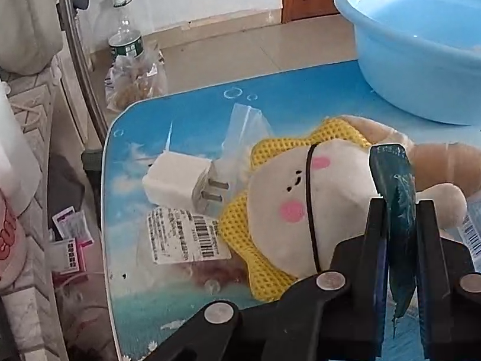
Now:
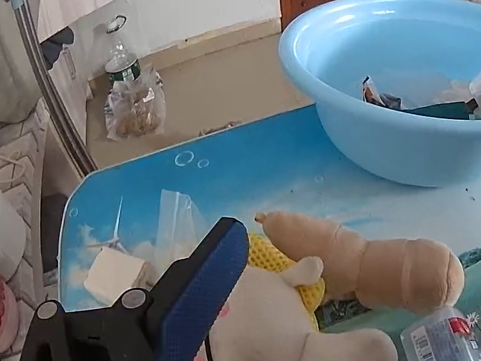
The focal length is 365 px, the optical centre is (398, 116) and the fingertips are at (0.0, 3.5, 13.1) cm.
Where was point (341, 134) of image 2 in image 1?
[381, 74]
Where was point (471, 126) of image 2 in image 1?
out of view
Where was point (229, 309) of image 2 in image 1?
[330, 163]
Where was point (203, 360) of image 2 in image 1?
[301, 201]
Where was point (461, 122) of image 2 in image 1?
out of view
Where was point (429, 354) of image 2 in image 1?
[470, 227]
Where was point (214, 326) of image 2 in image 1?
[316, 173]
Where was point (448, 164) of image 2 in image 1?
[468, 105]
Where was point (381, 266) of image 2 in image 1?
[429, 160]
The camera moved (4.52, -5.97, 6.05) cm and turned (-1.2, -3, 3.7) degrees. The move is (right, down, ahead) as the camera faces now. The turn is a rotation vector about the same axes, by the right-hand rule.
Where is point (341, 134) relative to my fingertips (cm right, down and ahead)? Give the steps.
Match in image 1: (381, 74)
Lens distortion: small
Corrected for the turn = (381, 74) rotated by (1.2, 3, -3.7) degrees = (397, 67)
Disparity in y = 67 − 134 = -67 px
Pixels from centre = 67 − 116 = -49 px
Depth = (focal length × move down − pixels from centre × move ahead) / disparity = (365 × (-5.97) − (-49) × 6.05) / (-67) = (-2179.05 − (-296.45)) / (-67) = -1882.6 / (-67) = 28.1 cm
Right of the camera = (x − centre x) × depth / focal length = (341 − 398) × 28.1 / 365 = -4.4 cm
Down from the camera = (y − centre y) × depth / focal length = (134 − 116) × 28.1 / 365 = 1.4 cm
From the fingertips = (right, down, depth) − fingertips = (-4.4, 1.4, 28.1) − (0.0, 3.5, 13.1) = (-4.4, -2.1, 15.0) cm
Would closing now pinch that exact spot? no
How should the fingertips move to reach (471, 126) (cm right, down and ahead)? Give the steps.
Match in image 1: out of view, so can't triangulate
Depth ≈ 20.4 cm
Right of the camera = (x − centre x) × depth / focal length = (471 − 398) × 20.4 / 365 = 4.1 cm
Down from the camera = (y − centre y) × depth / focal length = (126 − 116) × 20.4 / 365 = 0.6 cm
From the fingertips = (right, down, depth) − fingertips = (4.1, 0.6, 20.4) − (0.0, 3.5, 13.1) = (4.1, -2.9, 7.3) cm
Would closing now pinch that exact spot? no
